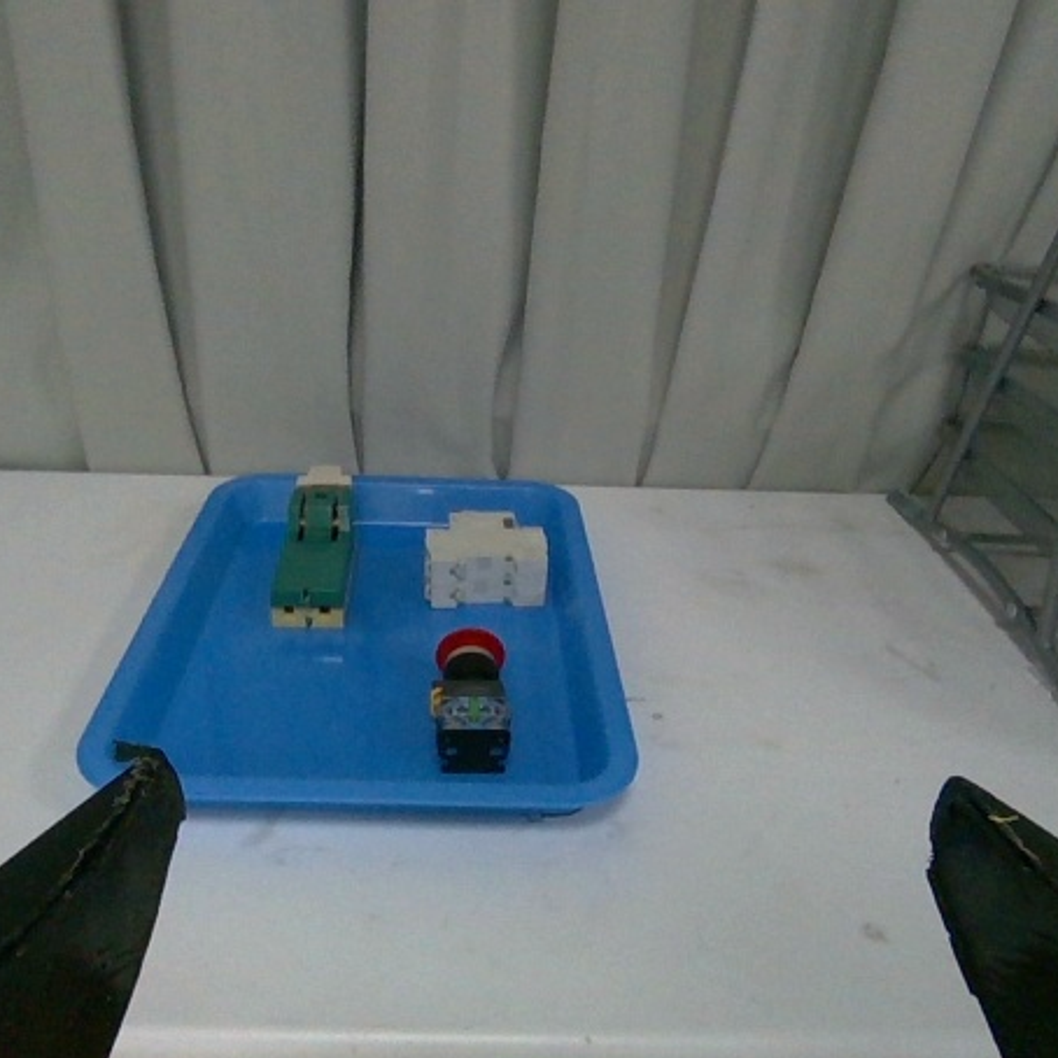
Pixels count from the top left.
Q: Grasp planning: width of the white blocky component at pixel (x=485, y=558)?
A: That'd be about 2.9 inches.
